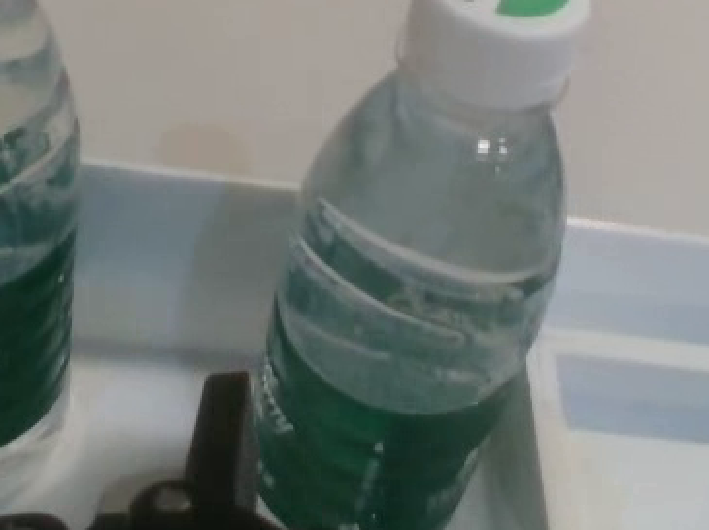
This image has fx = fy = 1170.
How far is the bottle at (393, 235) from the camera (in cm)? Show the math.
True size ≈ 5.4 cm
Edge pixels: (300, 212), (554, 275)
Size in the image = √((554 − 300)² + (275 − 212)²) = 262 px
Depth = focal length × true size ÷ size in the image = 1170 × 5.4 ÷ 262 = 24.1 cm
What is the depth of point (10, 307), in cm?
26.7
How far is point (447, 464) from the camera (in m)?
0.273
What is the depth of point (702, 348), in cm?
30.5
